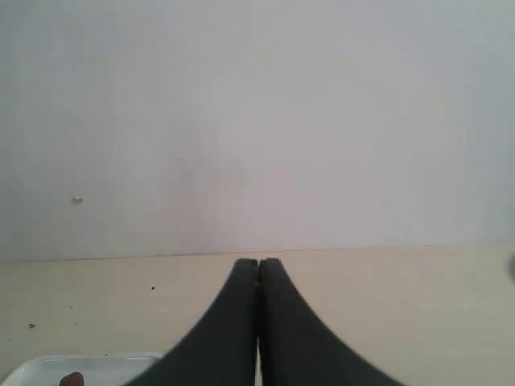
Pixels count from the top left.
<question>Is the white tray at pixel (102, 370) beyond where the jaws end up after a 20 inches advance along their pointing direction?
A. Yes
B. No</question>
<answer>B. No</answer>
<question>Which way, up or down in the wrist camera picture, should the jaws move so they point straight at the white tray at pixel (102, 370)?
A. up
B. down</question>
<answer>B. down</answer>
<question>Could you work out how far sideways the hand has to go to line up with the white tray at pixel (102, 370)?
A. 7 inches left
B. 7 inches right</question>
<answer>A. 7 inches left</answer>
